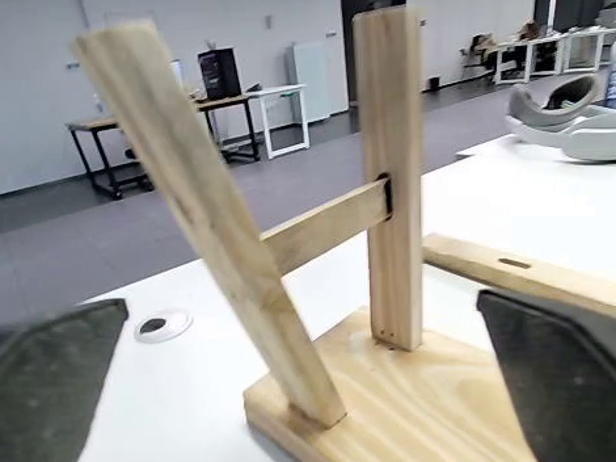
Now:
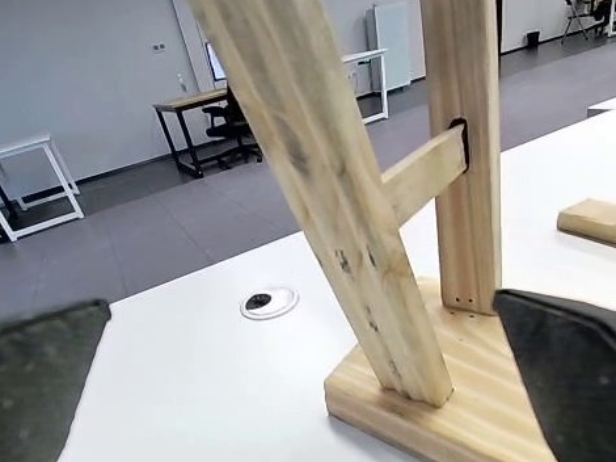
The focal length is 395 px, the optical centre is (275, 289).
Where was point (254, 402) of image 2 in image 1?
[138, 421]
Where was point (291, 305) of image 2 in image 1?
[184, 328]
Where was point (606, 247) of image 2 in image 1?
[445, 272]
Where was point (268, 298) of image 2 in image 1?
[162, 322]
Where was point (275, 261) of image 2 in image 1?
[174, 287]
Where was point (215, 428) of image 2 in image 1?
[97, 448]
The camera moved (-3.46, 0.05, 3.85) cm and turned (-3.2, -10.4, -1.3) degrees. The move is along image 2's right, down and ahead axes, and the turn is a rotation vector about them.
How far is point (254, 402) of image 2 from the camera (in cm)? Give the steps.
In image 1: (138, 421)
Lens distortion: small
Without the rotation = (138, 421) rotated by (3.2, 10.4, 1.3) degrees = (213, 389)
Disparity in x = 213 - 254 = -41 px
Pixels from centre = 213 - 275 = -62 px
Depth = (focal length * move right - pixels from centre * move ahead) / disparity = (395 * (-3.46) - (-62) * 3.85) / (-41) = (-1366.7 - (-238.7)) / (-41) = -1128 / (-41) = 27.5 cm
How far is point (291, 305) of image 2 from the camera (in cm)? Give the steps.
In image 1: (184, 328)
Lens distortion: small
Without the rotation = (184, 328) rotated by (3.2, 10.4, 1.3) degrees = (257, 304)
Disparity in x = 257 - 291 = -34 px
Pixels from centre = 257 - 275 = -18 px
Depth = (focal length * move right - pixels from centre * move ahead) / disparity = (395 * (-3.46) - (-18) * 3.85) / (-34) = (-1366.7 - (-69.3)) / (-34) = -1297.4 / (-34) = 38.2 cm
